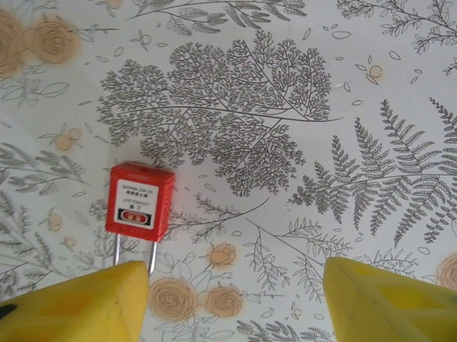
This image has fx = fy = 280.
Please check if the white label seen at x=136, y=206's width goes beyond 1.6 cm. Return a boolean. True
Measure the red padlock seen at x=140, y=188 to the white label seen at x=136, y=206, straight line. About 1.3 cm
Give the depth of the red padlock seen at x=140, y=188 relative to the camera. About 17.9 cm
